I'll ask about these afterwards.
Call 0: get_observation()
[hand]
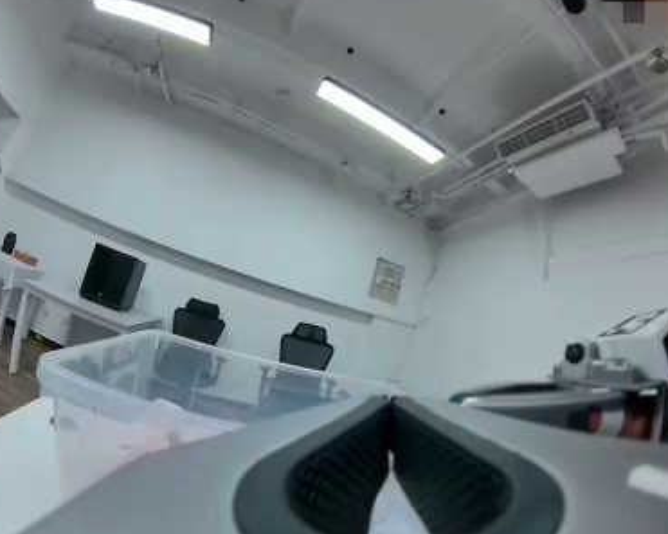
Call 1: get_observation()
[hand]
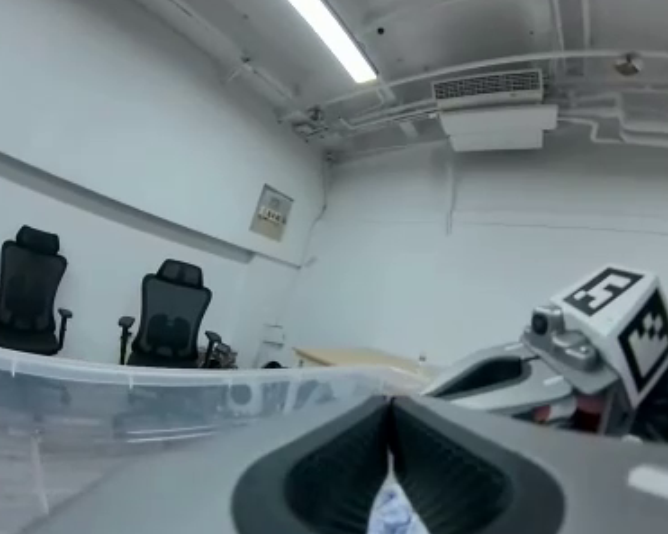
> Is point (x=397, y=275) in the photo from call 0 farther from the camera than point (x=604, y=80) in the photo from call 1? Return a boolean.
true
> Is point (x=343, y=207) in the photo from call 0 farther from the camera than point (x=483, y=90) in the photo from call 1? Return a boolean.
true
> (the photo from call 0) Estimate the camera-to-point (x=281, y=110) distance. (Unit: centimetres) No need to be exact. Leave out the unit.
274
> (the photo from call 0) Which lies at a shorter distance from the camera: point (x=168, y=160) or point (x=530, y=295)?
point (x=530, y=295)
